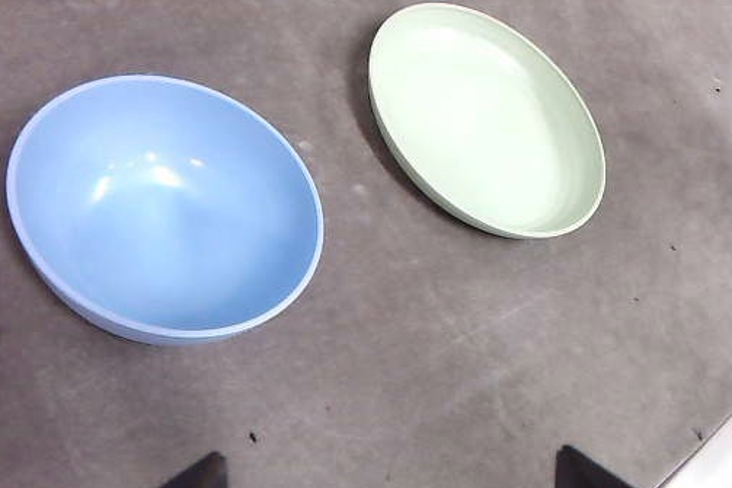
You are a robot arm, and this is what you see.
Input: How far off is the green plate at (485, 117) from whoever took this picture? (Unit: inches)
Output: Depth: 19.8 in.
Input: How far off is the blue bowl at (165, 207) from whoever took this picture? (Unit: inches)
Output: Depth: 13.4 in.
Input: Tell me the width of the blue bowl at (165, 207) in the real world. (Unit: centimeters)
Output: 13.8 cm
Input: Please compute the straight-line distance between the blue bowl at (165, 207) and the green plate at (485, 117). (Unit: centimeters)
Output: I get 26.5 cm.
